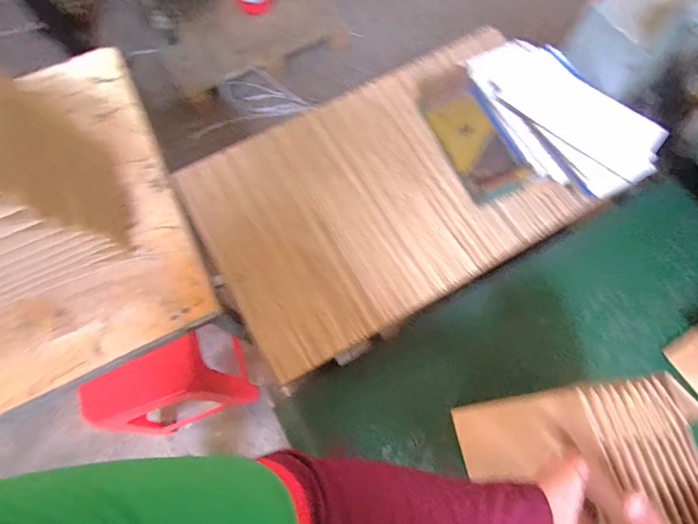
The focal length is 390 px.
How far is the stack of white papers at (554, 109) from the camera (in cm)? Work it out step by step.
Edge pixels: (469, 59), (638, 182)
Actual size: about 36.4 cm
Apparent size = sqrt((638 - 469)^2 + (182 - 59)^2) = 209 px
Depth = focal length * actual size / apparent size = 390 * 36.4 / 209 = 67.9 cm
